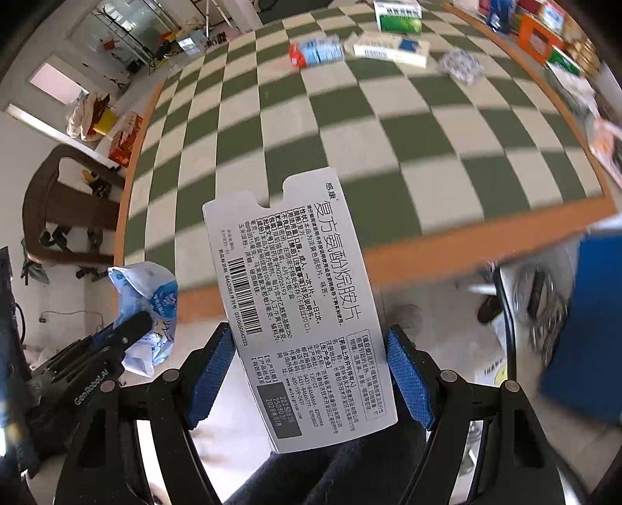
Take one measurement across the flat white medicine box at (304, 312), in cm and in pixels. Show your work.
Real span ≈ 6.4 cm
Opposite edges: (232, 333), (371, 294)
Span in the image = sqrt((371 - 232)^2 + (333 - 294)^2) = 144 px
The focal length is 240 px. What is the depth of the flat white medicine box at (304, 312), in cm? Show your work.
Depth = focal length * real span / span in the image = 240 * 6.4 / 144 = 10.7 cm
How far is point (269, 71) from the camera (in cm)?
31.7
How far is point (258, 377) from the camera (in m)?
0.099
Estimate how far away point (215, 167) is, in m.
0.297
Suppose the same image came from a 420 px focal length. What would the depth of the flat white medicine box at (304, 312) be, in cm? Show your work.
Depth = focal length * real span / span in the image = 420 * 6.4 / 144 = 18.7 cm
